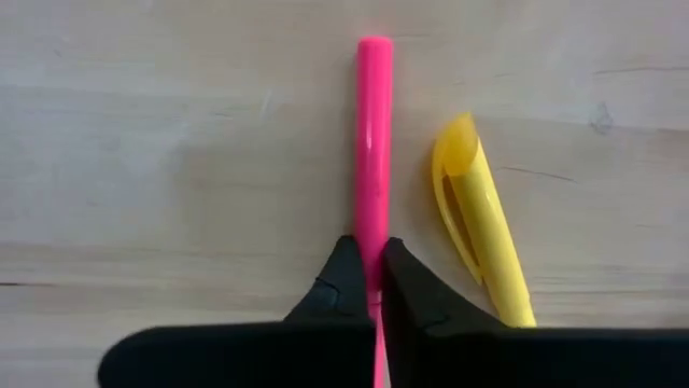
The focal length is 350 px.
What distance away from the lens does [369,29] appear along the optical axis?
0.301 ft

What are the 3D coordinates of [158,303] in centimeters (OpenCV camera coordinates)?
(-6.2, 3.5, 11.4)

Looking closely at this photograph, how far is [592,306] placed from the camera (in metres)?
0.121

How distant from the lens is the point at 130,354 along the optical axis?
0.034 metres

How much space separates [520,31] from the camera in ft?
0.307

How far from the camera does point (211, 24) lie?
90 millimetres

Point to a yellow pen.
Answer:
(481, 217)

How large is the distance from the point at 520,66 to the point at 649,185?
0.059 m

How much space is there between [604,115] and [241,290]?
123mm

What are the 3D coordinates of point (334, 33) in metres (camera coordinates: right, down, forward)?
(-0.003, -0.043, 0.092)

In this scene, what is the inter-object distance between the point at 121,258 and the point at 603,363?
4.78 inches

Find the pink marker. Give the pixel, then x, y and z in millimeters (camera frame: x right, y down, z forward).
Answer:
(374, 152), at (7, -12, 96)

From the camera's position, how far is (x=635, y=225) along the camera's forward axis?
0.368ft

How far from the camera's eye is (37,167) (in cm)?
9.9

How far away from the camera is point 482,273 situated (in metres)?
0.109

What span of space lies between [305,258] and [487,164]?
61 mm
